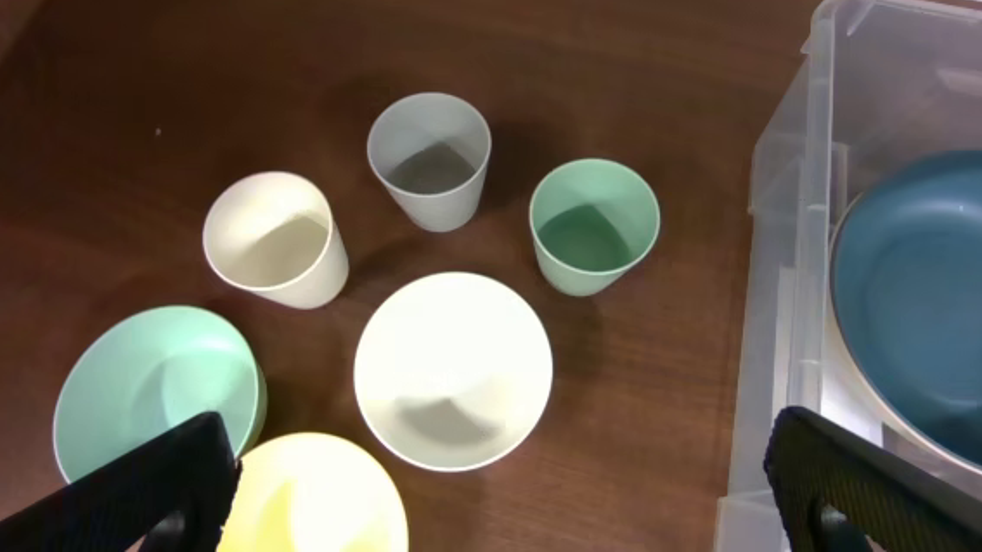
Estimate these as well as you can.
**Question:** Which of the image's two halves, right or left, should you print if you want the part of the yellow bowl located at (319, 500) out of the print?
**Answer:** Right.

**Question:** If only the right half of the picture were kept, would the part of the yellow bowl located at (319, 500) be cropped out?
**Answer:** Yes.

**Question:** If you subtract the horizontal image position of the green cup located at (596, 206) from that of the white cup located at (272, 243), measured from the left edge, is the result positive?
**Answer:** No.

